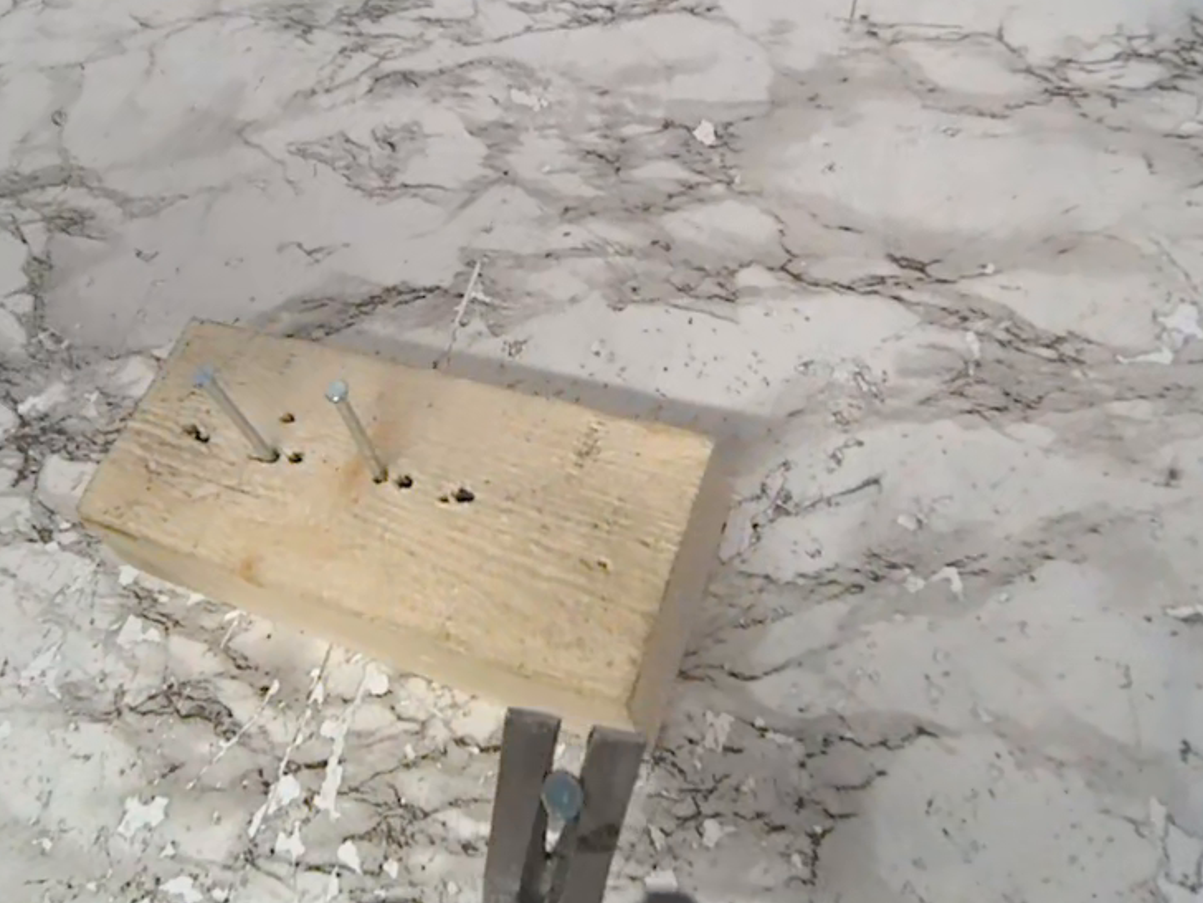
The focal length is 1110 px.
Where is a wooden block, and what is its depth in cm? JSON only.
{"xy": [514, 566], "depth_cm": 31.6}
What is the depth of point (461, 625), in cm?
31.0
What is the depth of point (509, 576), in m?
0.314
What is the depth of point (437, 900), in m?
0.310
